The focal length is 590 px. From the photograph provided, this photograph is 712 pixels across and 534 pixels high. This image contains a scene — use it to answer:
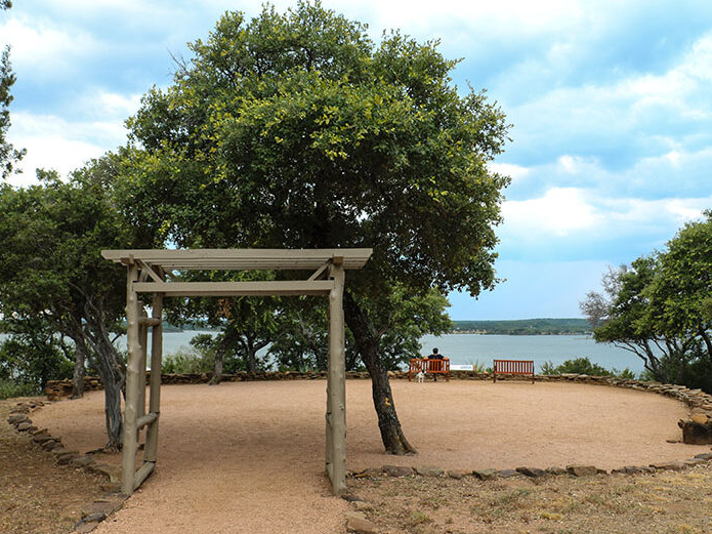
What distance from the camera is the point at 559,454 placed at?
32.4ft

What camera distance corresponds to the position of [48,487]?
7.93m

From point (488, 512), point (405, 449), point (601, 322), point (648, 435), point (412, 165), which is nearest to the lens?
point (488, 512)

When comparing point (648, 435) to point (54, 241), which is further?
point (648, 435)

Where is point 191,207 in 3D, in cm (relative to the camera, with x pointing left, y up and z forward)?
(257, 93, 917)

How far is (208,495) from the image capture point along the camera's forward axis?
689 centimetres

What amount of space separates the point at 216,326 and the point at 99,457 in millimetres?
10026

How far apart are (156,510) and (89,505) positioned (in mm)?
789

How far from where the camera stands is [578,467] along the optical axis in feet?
27.3

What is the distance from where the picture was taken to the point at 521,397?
1781 cm

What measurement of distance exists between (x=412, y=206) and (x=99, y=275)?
5.29 meters

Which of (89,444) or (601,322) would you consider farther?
(601,322)

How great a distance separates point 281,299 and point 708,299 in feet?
41.8

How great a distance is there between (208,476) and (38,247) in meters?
4.82

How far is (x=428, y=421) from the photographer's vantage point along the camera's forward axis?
13229 millimetres

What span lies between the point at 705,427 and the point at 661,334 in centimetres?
1167

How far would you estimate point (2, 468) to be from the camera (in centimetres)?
913

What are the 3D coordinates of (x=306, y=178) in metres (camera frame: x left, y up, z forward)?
(0.75, 1.34, 8.98)

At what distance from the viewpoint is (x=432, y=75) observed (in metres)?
10.1

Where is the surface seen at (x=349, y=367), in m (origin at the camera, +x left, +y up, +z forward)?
(0.28, -4.53, 26.66)

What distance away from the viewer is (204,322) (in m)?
20.2

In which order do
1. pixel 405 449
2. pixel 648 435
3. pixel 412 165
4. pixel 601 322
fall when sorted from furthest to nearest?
1. pixel 601 322
2. pixel 648 435
3. pixel 405 449
4. pixel 412 165

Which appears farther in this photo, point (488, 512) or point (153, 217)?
point (153, 217)
